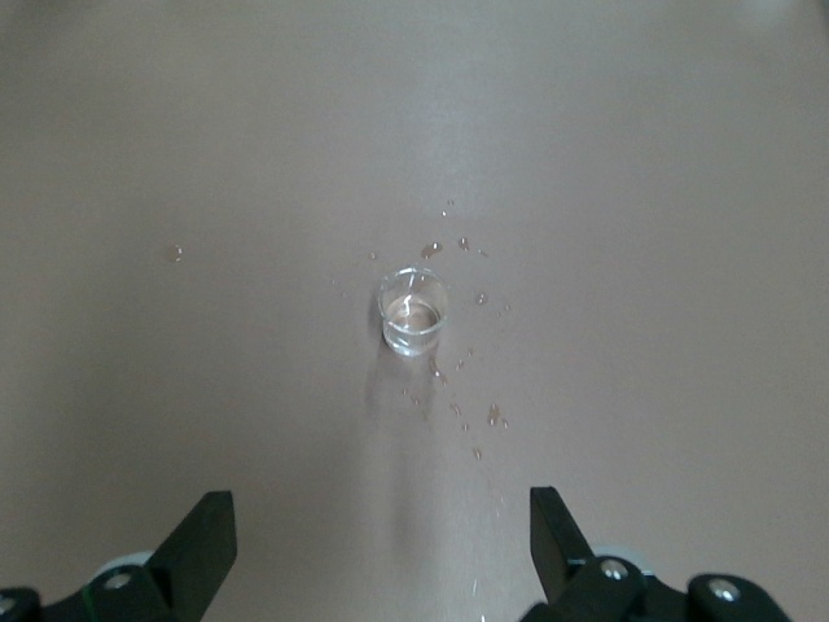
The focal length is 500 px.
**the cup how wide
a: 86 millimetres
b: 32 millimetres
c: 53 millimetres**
c

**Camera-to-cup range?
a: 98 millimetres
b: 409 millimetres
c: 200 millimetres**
b

